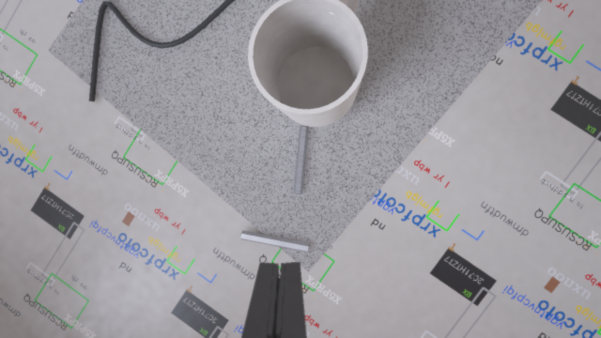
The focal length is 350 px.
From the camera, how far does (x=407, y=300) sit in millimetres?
315

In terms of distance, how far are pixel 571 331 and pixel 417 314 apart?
129 mm

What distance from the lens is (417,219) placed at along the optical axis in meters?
0.311

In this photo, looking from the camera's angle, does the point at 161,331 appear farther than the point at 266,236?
Yes

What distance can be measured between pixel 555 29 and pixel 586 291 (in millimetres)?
223

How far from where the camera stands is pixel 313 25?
258 mm

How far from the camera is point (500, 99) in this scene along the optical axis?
0.984 feet

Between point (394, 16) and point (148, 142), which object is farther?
point (148, 142)

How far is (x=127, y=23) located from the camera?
12.75 inches

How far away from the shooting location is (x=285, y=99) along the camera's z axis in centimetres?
31.3

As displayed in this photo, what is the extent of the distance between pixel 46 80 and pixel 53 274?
190 millimetres

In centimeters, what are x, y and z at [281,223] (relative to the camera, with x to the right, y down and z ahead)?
(-1.8, 5.0, 32.2)

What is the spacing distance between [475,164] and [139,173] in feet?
1.003

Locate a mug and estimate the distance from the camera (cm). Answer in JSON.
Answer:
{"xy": [309, 58], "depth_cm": 30.9}

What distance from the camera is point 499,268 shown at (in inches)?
12.04

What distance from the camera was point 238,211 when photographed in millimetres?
326

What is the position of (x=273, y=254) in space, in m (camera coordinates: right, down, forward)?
(-0.025, 0.079, 0.325)
